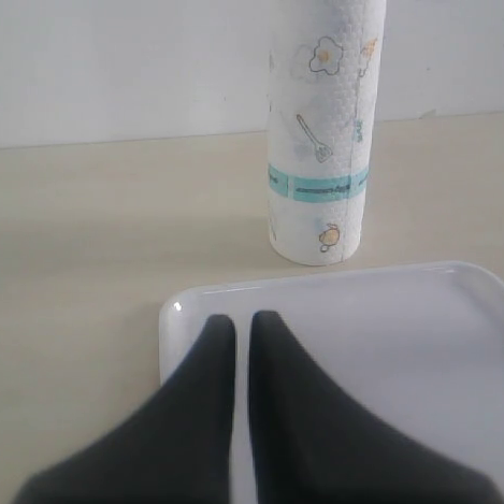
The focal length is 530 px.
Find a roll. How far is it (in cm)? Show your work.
Pixel: (321, 129)
Opposite edges: (268, 132), (372, 133)
Apparent size = sqrt((372 - 268)^2 + (133 - 132)^2) = 104 px
True size: about 7.9 cm
Depth = focal length * true size / apparent size = 530 * 7.9 / 104 = 40.3 cm
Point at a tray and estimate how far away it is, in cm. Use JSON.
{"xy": [416, 356], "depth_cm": 35.7}
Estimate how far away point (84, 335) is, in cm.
38.0
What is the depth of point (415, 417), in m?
0.317
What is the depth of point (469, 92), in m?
0.691
